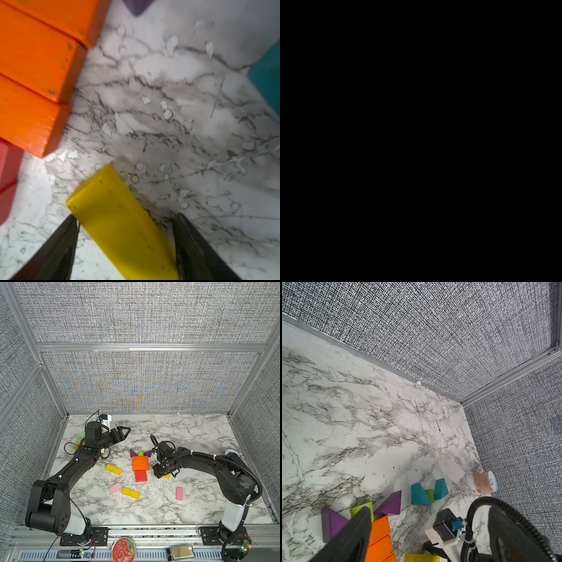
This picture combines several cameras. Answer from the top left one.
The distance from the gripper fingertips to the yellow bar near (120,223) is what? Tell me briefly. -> Straight-line range from the fingertips to the yellow bar near (120,223): 1.3 cm.
